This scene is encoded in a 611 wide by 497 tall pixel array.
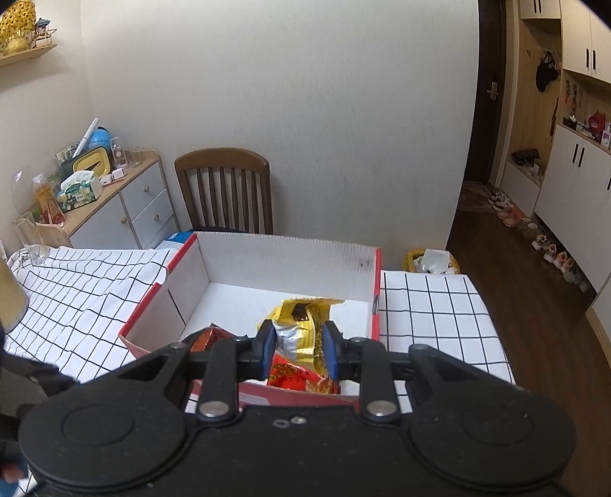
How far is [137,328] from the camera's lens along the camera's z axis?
0.297 meters

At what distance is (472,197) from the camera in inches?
88.94

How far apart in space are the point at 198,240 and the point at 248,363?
1.202ft

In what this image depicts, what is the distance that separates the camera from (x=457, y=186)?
3.376ft

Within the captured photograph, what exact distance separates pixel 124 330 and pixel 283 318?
0.238 m

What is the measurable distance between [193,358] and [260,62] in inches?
40.82

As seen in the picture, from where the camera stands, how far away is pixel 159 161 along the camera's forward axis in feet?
3.538

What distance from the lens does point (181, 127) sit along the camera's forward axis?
0.991 metres

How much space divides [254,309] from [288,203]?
0.808 m

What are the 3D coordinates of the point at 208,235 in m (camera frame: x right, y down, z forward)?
(-0.138, -0.039, 0.415)

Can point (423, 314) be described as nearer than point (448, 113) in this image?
Yes

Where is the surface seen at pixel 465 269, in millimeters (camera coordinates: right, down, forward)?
(1050, 56, 1584)

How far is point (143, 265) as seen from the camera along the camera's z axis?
51.1cm

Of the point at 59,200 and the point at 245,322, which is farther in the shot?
the point at 59,200

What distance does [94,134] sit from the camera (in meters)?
0.895

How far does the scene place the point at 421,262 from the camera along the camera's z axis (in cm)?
115.0

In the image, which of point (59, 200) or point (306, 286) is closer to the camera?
point (306, 286)

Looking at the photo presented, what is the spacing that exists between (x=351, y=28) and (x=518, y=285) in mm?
1710

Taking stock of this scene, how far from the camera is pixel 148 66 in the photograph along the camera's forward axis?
818mm

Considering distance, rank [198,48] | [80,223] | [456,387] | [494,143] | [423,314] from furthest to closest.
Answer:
[494,143]
[198,48]
[80,223]
[423,314]
[456,387]

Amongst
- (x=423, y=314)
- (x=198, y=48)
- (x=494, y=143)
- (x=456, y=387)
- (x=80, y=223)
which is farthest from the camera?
(x=494, y=143)

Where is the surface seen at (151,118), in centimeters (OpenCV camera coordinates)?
(-62.0, -59.6, 96.6)

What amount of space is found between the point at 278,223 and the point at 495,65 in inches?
101.06
